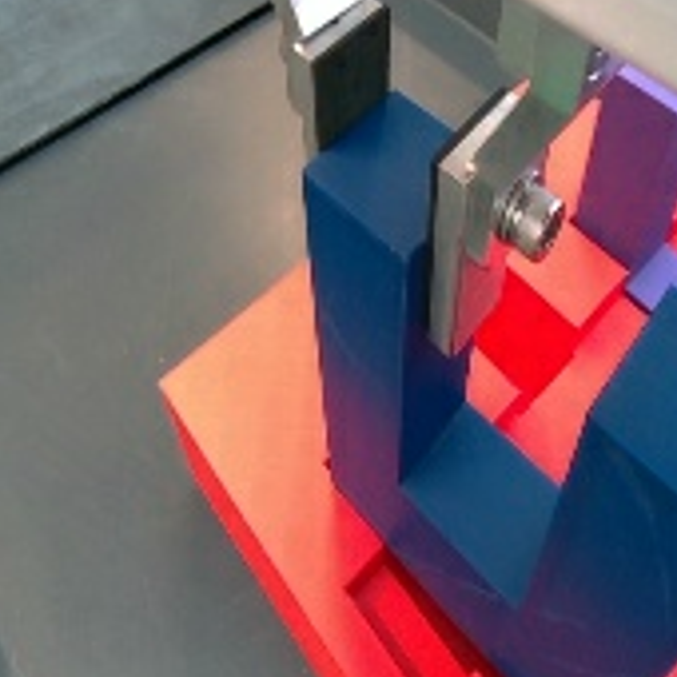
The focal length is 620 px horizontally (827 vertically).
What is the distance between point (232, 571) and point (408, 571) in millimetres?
81

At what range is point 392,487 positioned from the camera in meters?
0.176

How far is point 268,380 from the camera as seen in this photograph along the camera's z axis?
235 mm

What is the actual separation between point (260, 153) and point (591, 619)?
30.4 cm

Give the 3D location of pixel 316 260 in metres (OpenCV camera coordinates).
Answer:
(-0.005, -0.014, 0.149)

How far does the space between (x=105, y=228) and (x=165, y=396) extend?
155 millimetres

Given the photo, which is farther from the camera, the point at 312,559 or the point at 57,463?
the point at 57,463

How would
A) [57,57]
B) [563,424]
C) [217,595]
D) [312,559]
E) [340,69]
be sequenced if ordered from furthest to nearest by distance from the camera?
1. [57,57]
2. [217,595]
3. [563,424]
4. [312,559]
5. [340,69]

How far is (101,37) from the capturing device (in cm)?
41.3

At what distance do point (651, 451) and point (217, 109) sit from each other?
35.7cm

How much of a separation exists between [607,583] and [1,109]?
0.397 m

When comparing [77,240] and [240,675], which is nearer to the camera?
[240,675]

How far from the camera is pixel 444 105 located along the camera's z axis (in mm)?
398

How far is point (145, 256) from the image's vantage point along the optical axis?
1.141ft

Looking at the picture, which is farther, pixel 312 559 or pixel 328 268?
pixel 312 559

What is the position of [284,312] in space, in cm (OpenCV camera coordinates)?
(-2.1, -0.7, 25.1)

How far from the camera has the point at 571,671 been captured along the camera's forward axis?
147 mm

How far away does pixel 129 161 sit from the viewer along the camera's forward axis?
389 millimetres

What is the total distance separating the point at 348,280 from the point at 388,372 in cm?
1.9

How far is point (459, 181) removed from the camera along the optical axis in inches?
4.38

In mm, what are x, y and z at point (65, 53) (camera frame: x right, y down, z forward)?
(-171, -134, 404)

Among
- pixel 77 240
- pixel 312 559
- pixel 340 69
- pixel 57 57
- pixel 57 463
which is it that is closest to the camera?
pixel 340 69

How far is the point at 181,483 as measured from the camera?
0.277 metres
